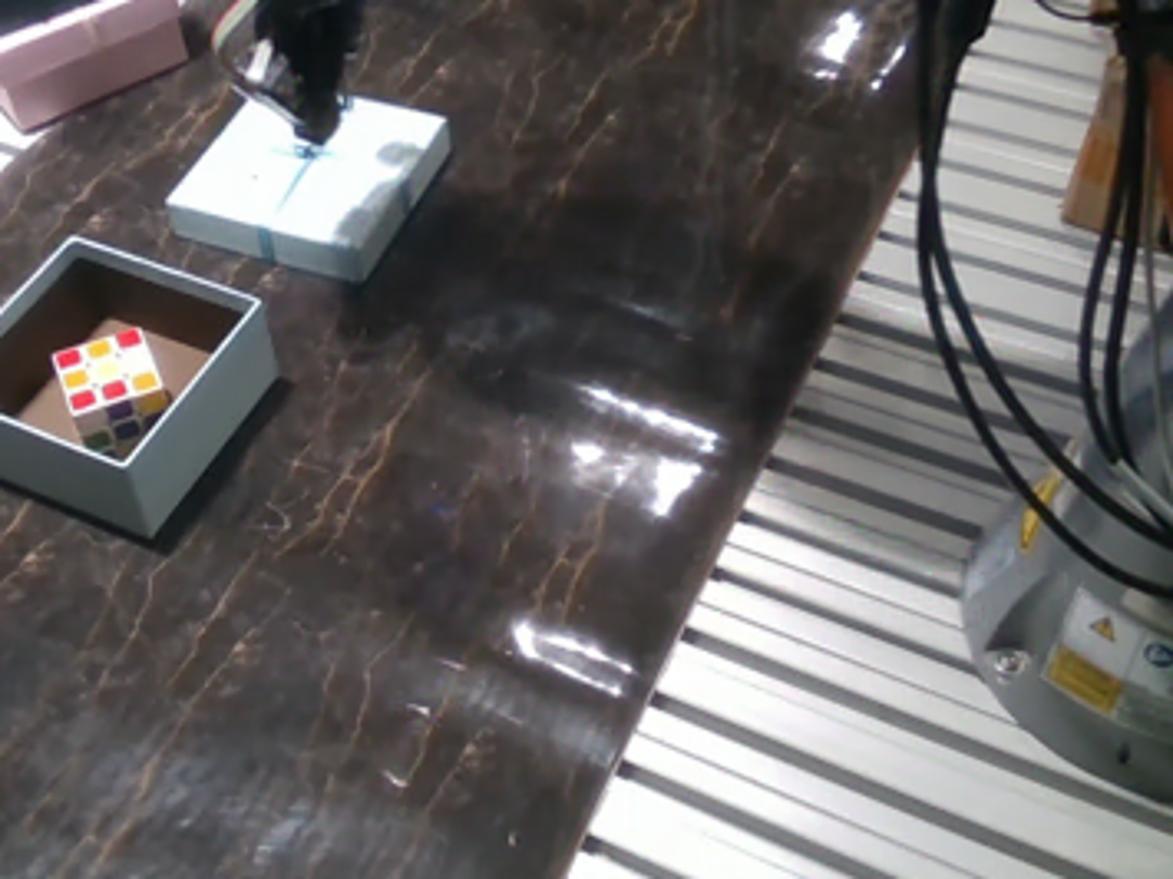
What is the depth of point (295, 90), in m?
0.904
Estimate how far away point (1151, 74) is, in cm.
51.2
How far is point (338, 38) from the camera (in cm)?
92.3
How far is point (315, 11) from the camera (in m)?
0.883
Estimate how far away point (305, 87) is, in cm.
91.6
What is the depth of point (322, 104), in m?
0.951
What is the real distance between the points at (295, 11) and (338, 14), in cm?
4.4
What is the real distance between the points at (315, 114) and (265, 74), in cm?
8.7
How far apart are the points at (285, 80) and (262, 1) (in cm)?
4.9
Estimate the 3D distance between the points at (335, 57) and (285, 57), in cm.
3.4
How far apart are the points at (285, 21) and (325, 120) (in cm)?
10.5
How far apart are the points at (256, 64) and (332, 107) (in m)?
0.105
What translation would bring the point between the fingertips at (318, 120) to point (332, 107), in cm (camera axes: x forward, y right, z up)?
-0.7, 0.9, 0.7
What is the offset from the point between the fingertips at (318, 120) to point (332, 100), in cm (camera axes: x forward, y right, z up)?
-1.2, 1.0, 1.1
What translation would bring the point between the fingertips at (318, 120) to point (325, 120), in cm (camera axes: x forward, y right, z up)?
-1.8, 0.6, -0.3
